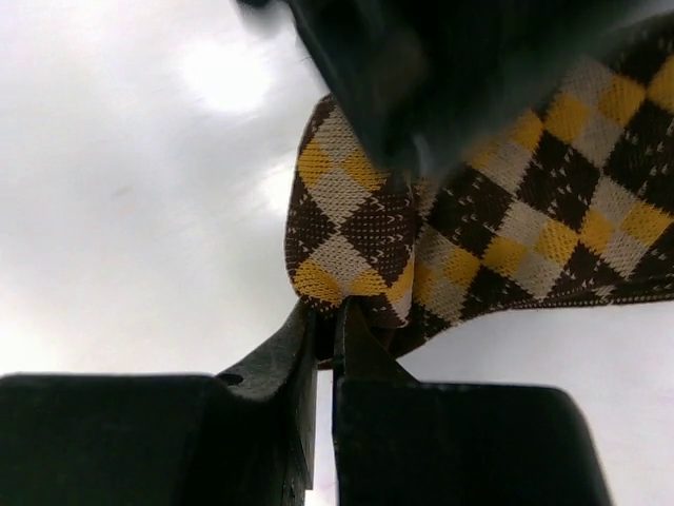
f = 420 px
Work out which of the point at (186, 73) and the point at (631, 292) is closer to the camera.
point at (631, 292)
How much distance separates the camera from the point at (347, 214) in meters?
0.117
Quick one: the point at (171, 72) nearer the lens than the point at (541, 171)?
No.
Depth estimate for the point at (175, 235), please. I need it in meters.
0.177
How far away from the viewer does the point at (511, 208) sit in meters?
0.138
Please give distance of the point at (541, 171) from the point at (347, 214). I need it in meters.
0.070
